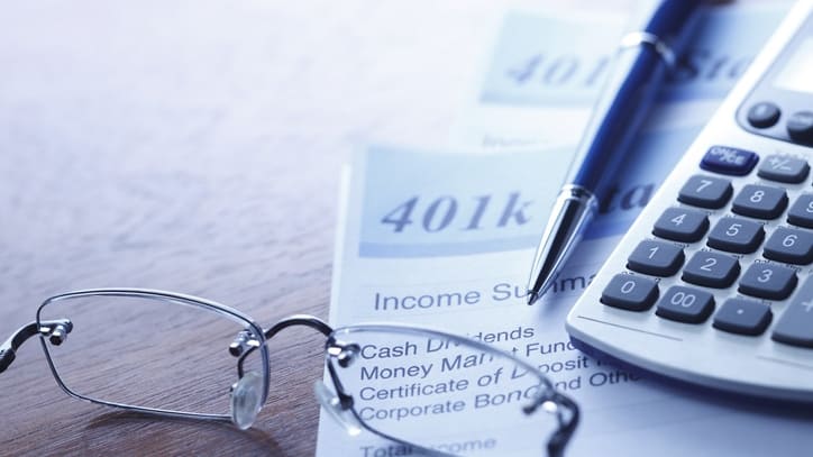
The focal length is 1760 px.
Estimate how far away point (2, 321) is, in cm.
42.2
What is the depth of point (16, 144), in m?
0.497
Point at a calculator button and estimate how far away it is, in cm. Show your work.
Pixel: (729, 161)
Opposite edges: (702, 160), (758, 161)
Span in the image = √((758 − 702)² + (161 − 160)²) = 56 px
Real span ≈ 1.3 cm
Distance from the camera = focal length × real span ÷ span in the image = 1760 × 1.3 ÷ 56 = 40.9 cm
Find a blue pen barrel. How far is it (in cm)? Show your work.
Pixel: (618, 117)
Opposite edges: (587, 189), (649, 46)
Span in the image = √((649 − 587)² + (189 − 46)²) = 156 px
Real span ≈ 3.9 cm
Distance from the camera = focal length × real span ÷ span in the image = 1760 × 3.9 ÷ 156 = 44.0 cm
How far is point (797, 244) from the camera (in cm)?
37.3
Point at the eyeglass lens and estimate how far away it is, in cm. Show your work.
Pixel: (147, 352)
Opposite edges: (46, 340), (266, 374)
Span in the image = √((266 − 46)² + (374 − 340)²) = 223 px
Real span ≈ 5.1 cm
Distance from the camera = focal length × real span ÷ span in the image = 1760 × 5.1 ÷ 223 = 40.3 cm
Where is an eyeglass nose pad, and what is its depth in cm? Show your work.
Pixel: (246, 400)
Opposite edges: (240, 429), (253, 372)
Span in the image = √((253 − 240)² + (429 − 372)²) = 58 px
Real span ≈ 1.3 cm
Distance from the camera = focal length × real span ÷ span in the image = 1760 × 1.3 ÷ 58 = 39.4 cm
